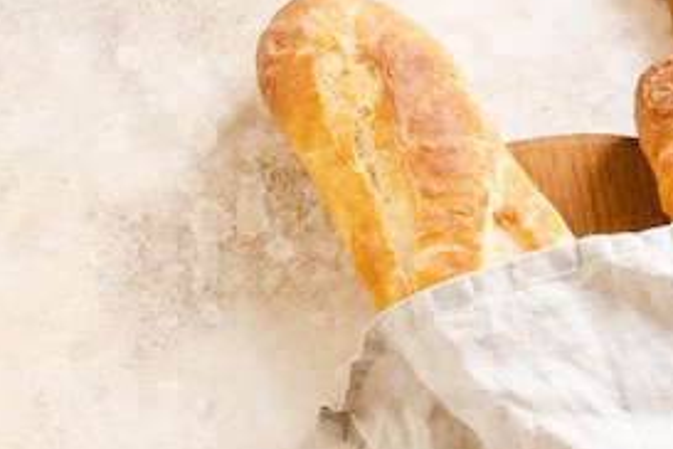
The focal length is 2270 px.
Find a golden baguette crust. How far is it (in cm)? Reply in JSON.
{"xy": [395, 144], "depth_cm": 86.4}
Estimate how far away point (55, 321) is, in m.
0.928
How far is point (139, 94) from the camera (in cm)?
95.2
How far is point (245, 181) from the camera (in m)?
0.942
